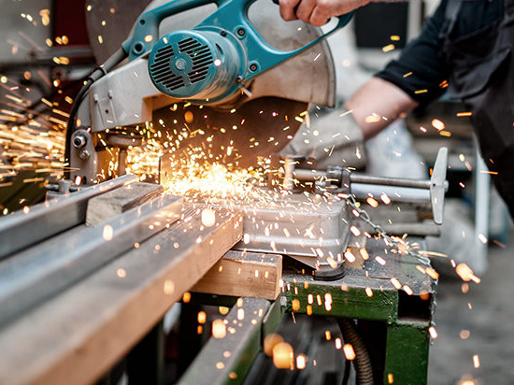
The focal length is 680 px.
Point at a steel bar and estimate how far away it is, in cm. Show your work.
Location: (363, 178)
Endpoints: (293, 173), (430, 184)
Size in pixels = √((430 − 293)² + (184 − 173)²) = 137 px
Real size ≈ 22.0 cm
Depth = focal length × real size / size in pixels = 680 × 22.0 / 137 = 109.2 cm
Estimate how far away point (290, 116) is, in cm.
111.1
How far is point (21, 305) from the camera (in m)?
0.612
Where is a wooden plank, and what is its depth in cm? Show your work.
Location: (244, 276)
Endpoints: (192, 289), (281, 272)
Size in pixels = √((281 − 192)² + (289 − 272)²) = 91 px
Real size ≈ 12.1 cm
Depth = focal length × real size / size in pixels = 680 × 12.1 / 91 = 90.4 cm
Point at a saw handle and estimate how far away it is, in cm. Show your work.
Location: (224, 21)
Endpoints: (138, 21), (348, 22)
Size in pixels = √((348 − 138)² + (22 − 21)²) = 210 px
Real size ≈ 31.8 cm
Depth = focal length × real size / size in pixels = 680 × 31.8 / 210 = 103.0 cm
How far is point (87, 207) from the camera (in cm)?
82.8
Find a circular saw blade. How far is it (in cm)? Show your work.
Location: (228, 131)
Endpoints: (155, 136), (299, 125)
Size in pixels = √((299 − 155)² + (136 − 125)²) = 144 px
Real size ≈ 24.0 cm
Depth = focal length × real size / size in pixels = 680 × 24.0 / 144 = 113.3 cm
